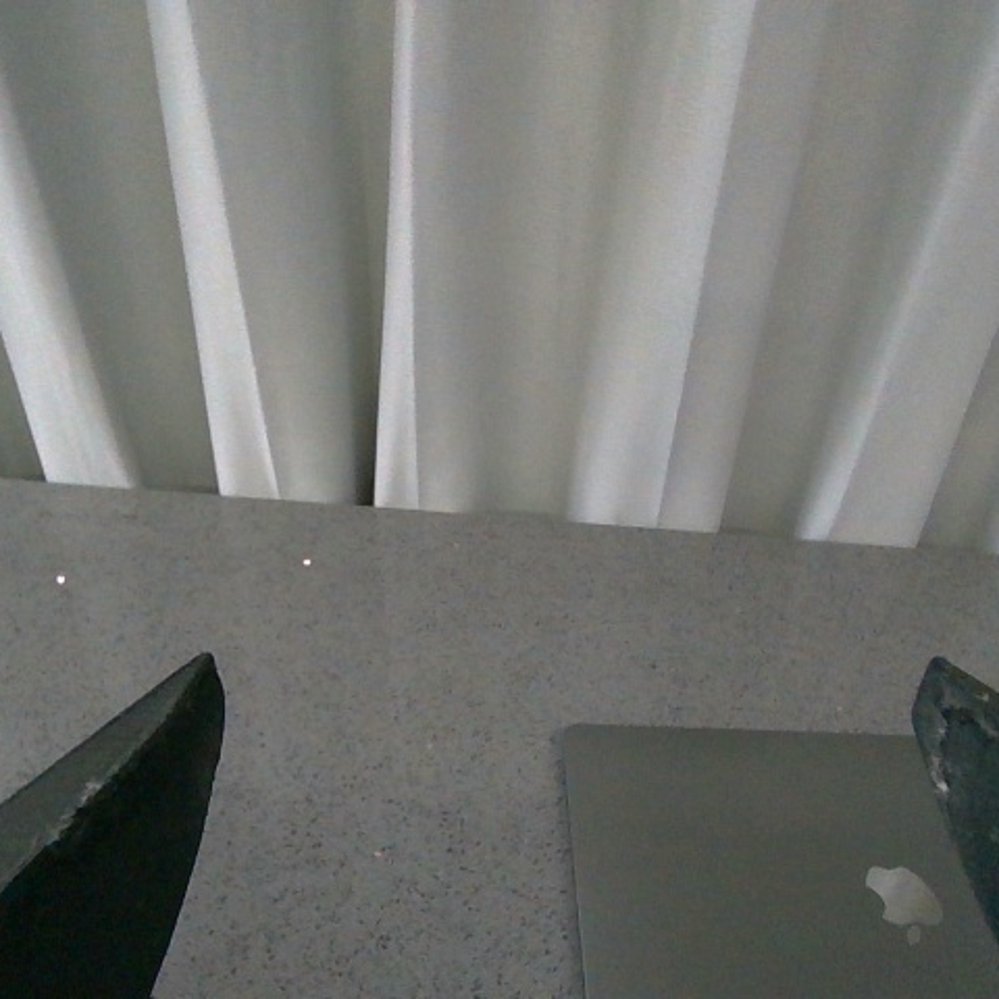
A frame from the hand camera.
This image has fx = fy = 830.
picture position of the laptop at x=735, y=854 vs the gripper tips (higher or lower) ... lower
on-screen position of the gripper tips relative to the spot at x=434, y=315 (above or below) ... below
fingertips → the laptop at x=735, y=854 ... 0.35 metres
